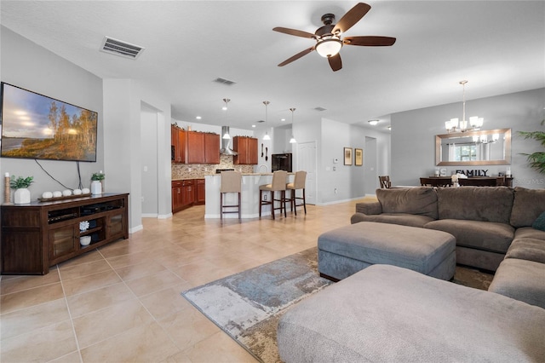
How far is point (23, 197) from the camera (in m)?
2.764
